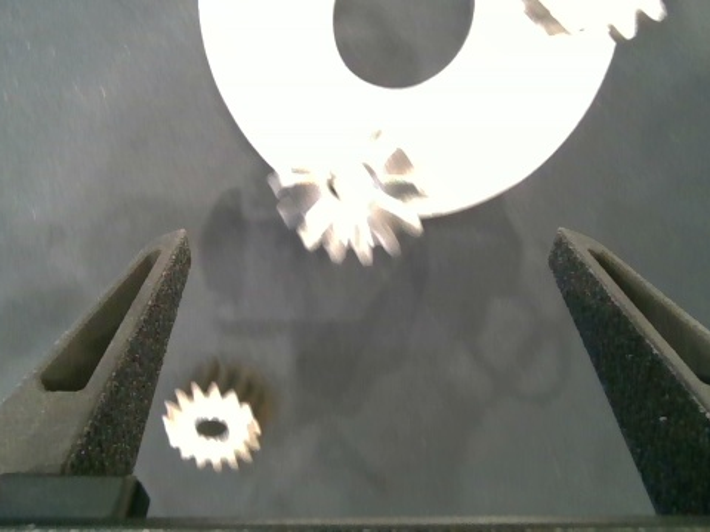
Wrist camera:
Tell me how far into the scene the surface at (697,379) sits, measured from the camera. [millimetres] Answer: 81 millimetres
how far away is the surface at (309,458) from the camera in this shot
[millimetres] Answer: 234 millimetres
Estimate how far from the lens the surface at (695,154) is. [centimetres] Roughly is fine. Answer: 18 centimetres
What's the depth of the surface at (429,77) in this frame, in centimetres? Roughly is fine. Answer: 17 centimetres
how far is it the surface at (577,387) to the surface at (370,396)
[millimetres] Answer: 91 millimetres
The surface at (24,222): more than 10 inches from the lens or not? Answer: no
